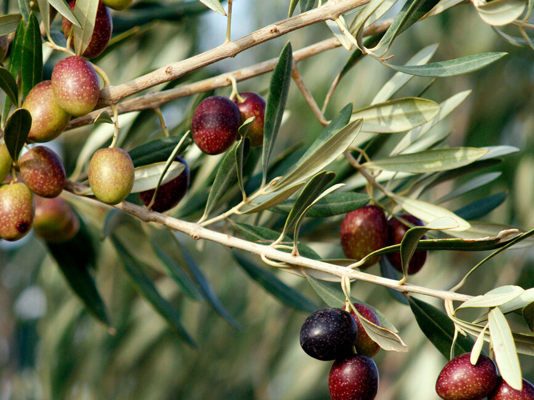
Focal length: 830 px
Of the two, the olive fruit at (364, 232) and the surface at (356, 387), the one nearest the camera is the surface at (356, 387).
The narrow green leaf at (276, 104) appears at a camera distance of 268 mm.
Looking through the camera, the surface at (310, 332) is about 243 mm away.
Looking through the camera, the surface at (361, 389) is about 242 mm away.
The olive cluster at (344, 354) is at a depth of 249 mm.
